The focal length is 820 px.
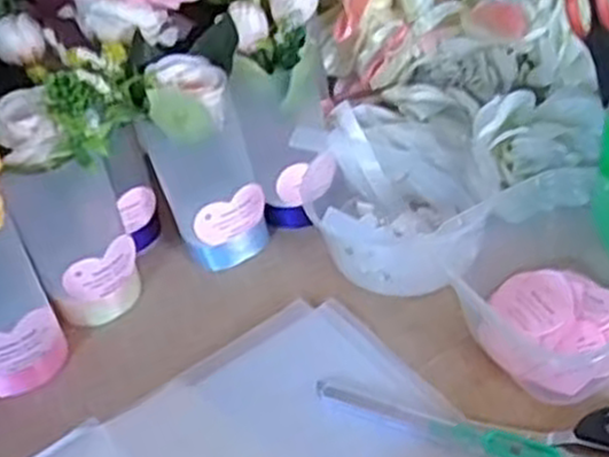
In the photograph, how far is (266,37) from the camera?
1.561ft

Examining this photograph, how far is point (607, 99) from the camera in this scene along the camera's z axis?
0.448 meters

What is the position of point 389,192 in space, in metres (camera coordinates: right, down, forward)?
(0.054, -0.023, 0.513)

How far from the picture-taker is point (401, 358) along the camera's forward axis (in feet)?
1.445

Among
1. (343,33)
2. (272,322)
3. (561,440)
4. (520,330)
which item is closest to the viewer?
(561,440)

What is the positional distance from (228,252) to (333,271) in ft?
0.239

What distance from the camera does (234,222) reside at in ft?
1.636

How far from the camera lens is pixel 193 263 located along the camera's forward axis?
0.527 meters

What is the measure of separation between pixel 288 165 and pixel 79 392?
0.567 feet

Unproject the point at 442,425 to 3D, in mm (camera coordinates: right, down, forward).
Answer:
(68, 99, 399)

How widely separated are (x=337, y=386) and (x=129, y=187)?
176mm

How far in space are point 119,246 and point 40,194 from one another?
49mm

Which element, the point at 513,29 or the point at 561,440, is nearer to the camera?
the point at 561,440

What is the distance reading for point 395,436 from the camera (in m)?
0.399

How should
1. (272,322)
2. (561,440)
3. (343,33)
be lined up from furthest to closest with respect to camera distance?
(343,33) → (272,322) → (561,440)

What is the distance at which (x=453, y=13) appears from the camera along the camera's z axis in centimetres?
53.1

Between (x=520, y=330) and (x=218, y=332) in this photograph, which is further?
(x=218, y=332)

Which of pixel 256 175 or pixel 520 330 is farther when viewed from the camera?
pixel 256 175

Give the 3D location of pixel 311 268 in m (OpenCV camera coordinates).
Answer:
(0.005, 0.024, 0.500)

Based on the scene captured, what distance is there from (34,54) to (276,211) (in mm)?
159

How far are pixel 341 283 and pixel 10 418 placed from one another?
0.620 ft

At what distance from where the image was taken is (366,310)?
46.9cm

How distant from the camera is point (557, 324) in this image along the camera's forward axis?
1.380ft
